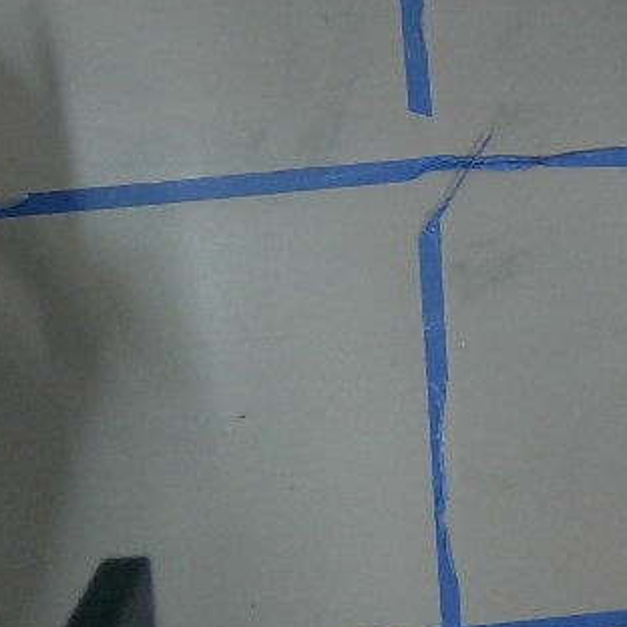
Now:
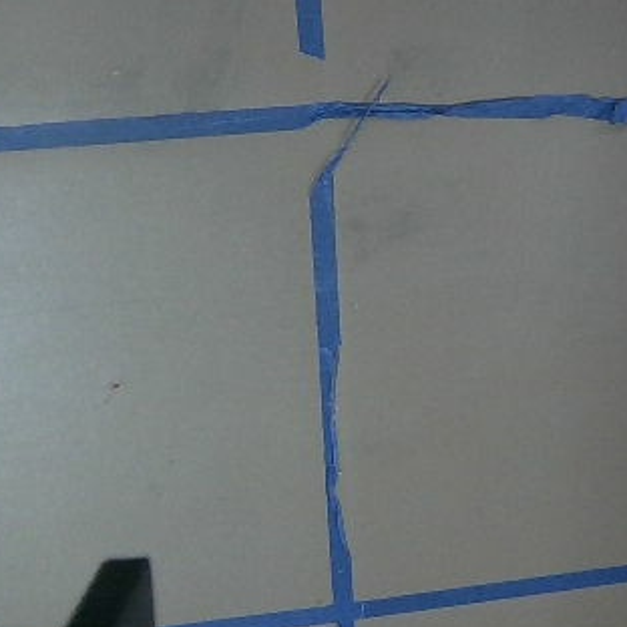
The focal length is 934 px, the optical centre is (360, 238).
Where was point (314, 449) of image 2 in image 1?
[423, 479]
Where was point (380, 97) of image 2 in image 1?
[484, 150]
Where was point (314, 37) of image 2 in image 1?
[422, 97]
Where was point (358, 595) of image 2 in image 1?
[465, 620]
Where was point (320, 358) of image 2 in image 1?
[429, 393]
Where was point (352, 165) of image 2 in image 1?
[458, 214]
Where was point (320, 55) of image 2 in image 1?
[428, 113]
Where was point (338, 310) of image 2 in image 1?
[445, 348]
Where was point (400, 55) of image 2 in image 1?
[502, 111]
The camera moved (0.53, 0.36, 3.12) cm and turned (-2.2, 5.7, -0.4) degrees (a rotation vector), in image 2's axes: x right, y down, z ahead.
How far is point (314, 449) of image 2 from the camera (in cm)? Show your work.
Match in image 1: (423, 479)
Lens distortion: small
Without the rotation = (423, 479) rotated by (2.2, -5.7, 0.4) degrees = (328, 441)
Disparity in x = 328 - 314 = 14 px
Pixels from centre = 328 - 360 = -32 px
Depth = (focal length * move right - pixels from centre * move ahead) / disparity = (934 * 0.53 - (-32) * 3.12) / 14 = (495.02 - (-99.84)) / 14 = 594.86 / 14 = 42.5 cm
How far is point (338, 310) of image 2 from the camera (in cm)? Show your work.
Match in image 1: (445, 348)
Lens distortion: small
Without the rotation = (445, 348) rotated by (2.2, -5.7, 0.4) degrees = (351, 312)
Disparity in x = 351 - 338 = 13 px
Pixels from centre = 351 - 360 = -9 px
Depth = (focal length * move right - pixels from centre * move ahead) / disparity = (934 * 0.53 - (-9) * 3.12) / 13 = (495.02 - (-28.08)) / 13 = 523.1 / 13 = 40.2 cm
